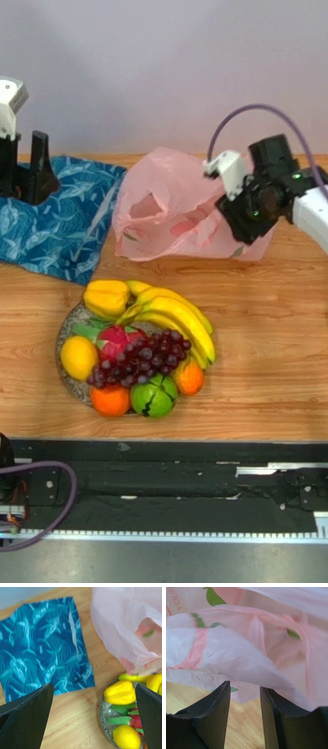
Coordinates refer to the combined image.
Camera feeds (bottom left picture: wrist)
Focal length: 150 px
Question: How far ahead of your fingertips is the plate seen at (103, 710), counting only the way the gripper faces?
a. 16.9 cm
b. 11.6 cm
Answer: b.

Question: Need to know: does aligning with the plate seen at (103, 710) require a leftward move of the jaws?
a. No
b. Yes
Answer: a.

